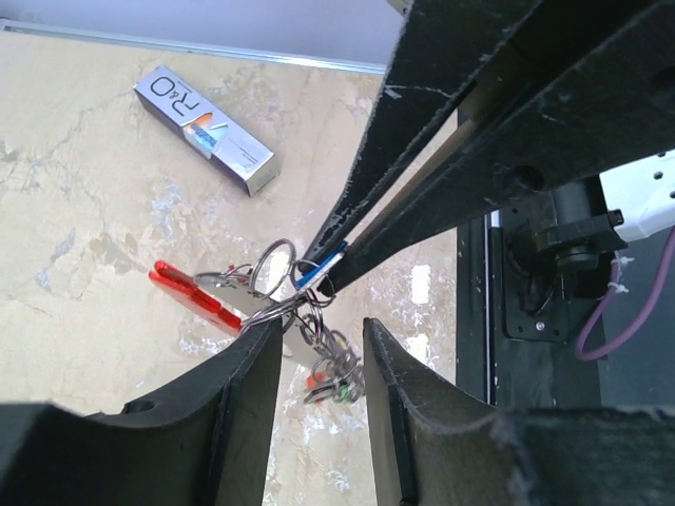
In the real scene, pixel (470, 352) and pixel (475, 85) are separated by sixteen inches, point to point.
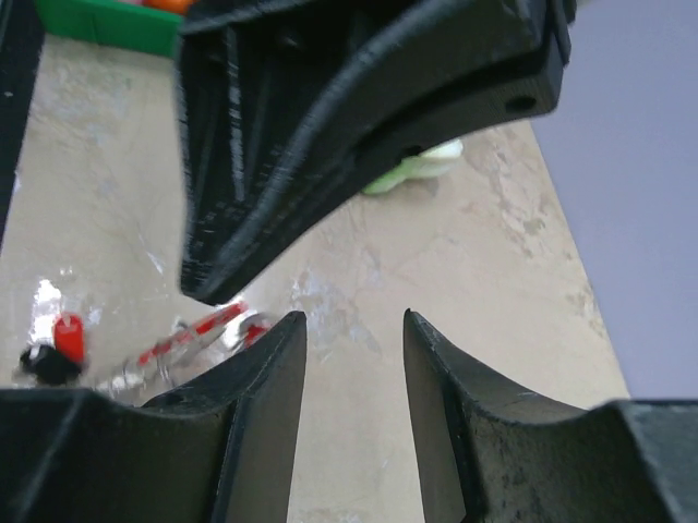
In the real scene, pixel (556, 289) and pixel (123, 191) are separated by twenty-two inches, point to point.
